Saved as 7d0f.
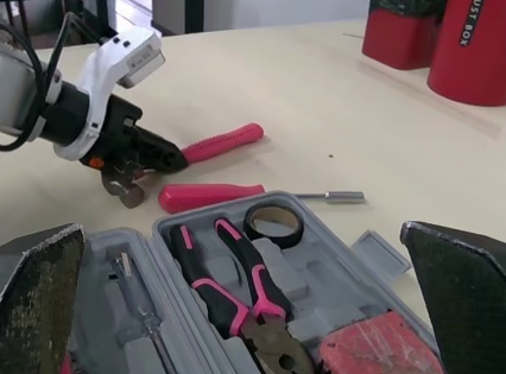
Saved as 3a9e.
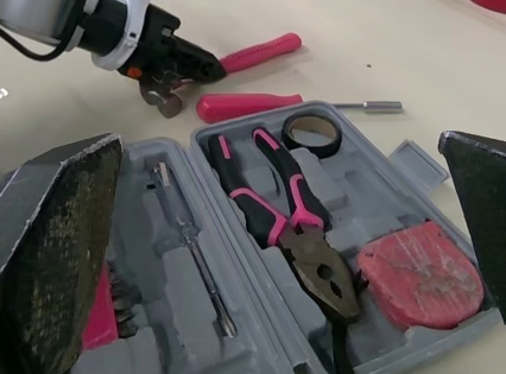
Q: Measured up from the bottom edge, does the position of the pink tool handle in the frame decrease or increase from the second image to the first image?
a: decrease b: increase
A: a
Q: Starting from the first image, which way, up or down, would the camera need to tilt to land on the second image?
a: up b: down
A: b
